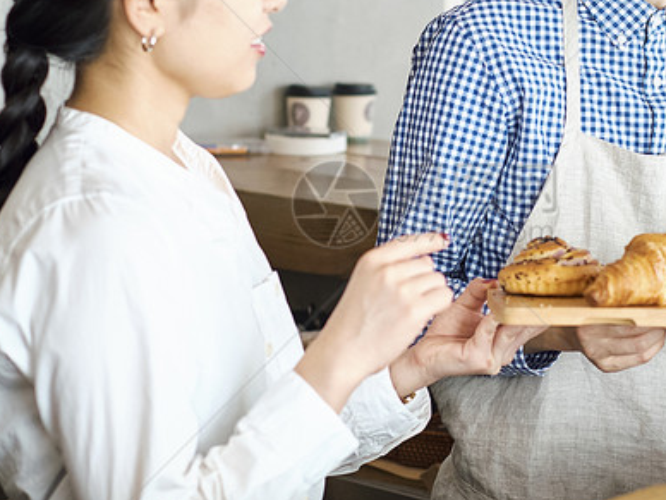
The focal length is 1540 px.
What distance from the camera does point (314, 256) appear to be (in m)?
2.63

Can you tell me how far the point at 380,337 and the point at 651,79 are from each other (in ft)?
1.86

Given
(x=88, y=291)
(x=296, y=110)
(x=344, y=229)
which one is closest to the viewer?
(x=88, y=291)

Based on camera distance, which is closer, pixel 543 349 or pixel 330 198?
pixel 543 349

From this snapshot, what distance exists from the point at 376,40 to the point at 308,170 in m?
0.98

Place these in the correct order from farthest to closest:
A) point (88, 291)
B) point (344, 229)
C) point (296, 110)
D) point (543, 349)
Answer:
point (296, 110), point (344, 229), point (543, 349), point (88, 291)

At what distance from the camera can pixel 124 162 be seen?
3.92 feet

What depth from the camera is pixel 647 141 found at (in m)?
1.58

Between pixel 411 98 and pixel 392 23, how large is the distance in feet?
7.89

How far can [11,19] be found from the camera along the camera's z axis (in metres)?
1.29

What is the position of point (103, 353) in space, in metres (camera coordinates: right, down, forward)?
(-0.16, 0.07, 1.09)

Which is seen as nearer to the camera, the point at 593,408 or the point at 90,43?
the point at 90,43

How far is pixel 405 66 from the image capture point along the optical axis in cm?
374

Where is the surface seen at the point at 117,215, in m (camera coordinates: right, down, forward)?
(-0.16, -0.03, 1.12)

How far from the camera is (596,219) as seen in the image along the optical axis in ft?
5.11

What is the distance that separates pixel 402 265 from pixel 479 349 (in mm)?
290

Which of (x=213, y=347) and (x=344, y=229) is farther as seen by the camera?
(x=344, y=229)

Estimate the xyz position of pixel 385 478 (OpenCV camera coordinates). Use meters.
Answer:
(0.08, 0.34, 2.32)

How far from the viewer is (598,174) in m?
1.55

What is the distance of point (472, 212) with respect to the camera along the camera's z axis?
155 centimetres

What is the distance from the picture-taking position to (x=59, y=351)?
110cm

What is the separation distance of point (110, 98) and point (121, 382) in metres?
0.27

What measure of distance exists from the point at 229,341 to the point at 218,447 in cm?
10
